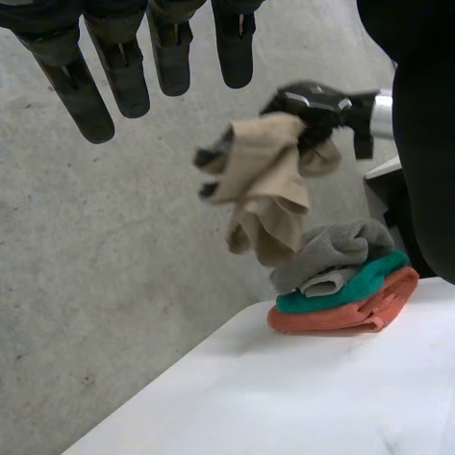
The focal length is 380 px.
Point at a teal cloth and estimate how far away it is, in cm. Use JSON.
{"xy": [367, 281], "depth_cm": 57.6}
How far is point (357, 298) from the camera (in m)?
0.573
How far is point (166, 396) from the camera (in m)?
0.638
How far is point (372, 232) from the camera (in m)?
0.610
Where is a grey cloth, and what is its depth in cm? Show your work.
Pixel: (325, 284)
Edge pixels: (302, 293), (357, 271)
Size in the image = √((357 − 302)² + (293 − 271)²) = 59 px
True size ≈ 9.6 cm
Distance from the camera = focal length × true size / size in the image = 380 × 9.6 / 59 = 61.8 cm
